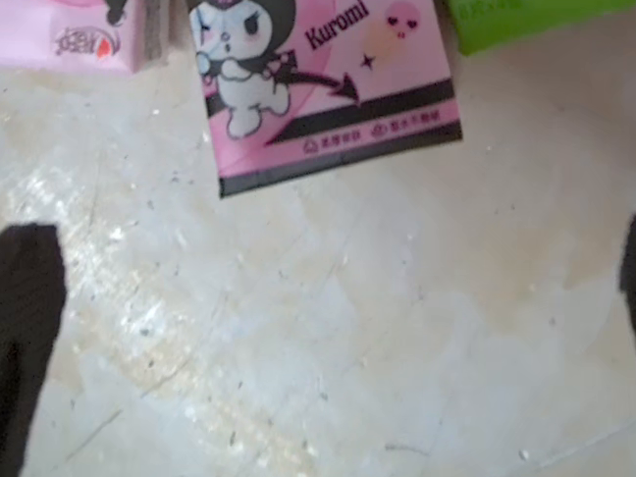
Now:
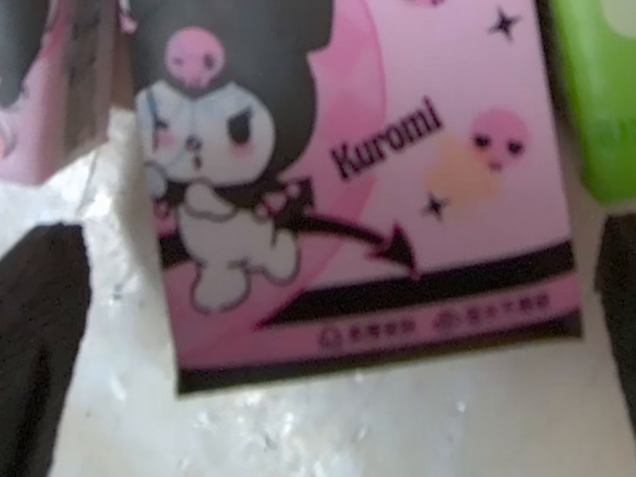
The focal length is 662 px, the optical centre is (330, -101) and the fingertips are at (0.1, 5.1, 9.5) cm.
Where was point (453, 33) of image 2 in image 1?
out of view
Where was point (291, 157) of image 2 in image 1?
[282, 39]
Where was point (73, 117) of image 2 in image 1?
[149, 40]
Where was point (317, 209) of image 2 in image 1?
[299, 68]
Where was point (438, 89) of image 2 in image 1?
out of view
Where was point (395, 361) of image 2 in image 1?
[349, 161]
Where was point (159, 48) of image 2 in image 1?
out of view
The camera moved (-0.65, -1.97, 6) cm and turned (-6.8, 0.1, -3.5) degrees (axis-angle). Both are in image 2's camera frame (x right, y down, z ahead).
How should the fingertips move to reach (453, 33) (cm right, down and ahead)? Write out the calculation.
Match in image 1: out of view, so can't triangulate
Depth by eye ≈ 8.1 cm
Right of the camera = (x − centre x) × depth / focal length = (453 − 330) × 8.1 / 662 = 1.5 cm
Down from the camera = (y − centre y) × depth / focal length = (33 − (-101)) × 8.1 / 662 = 1.6 cm
From the fingertips = (right, down, depth) − fingertips = (1.5, 1.6, 8.1) − (0.1, 5.1, 9.5) = (1.4, -3.5, -1.4) cm
Between the fingers? no
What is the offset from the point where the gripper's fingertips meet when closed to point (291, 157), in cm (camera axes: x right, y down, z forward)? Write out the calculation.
Match in image 1: (282, 39)
Lens distortion: small
With the camera's turn undone = (282, 39) rotated by (6.8, -0.1, 3.5) degrees = (276, -45)
Shift in y = -45 − 157 = -202 px
Pixels from centre = -45 − (-101) = 56 px
Depth = (focal length × move down − pixels from centre × move ahead) / shift = (662 × (-1.97) − 56 × 6) / (-202) = (-1304.14 − 336) / (-202) = -1640.14 / (-202) = 8.1 cm
Right of the camera ≈ -0.5 cm
Down from the camera ≈ 3.0 cm
From the fingertips = (right, down, depth) − fingertips = (-0.5, 3.0, 8.1) − (0.1, 5.1, 9.5) = (-0.6, -2.1, -1.4) cm
Between the fingers? no
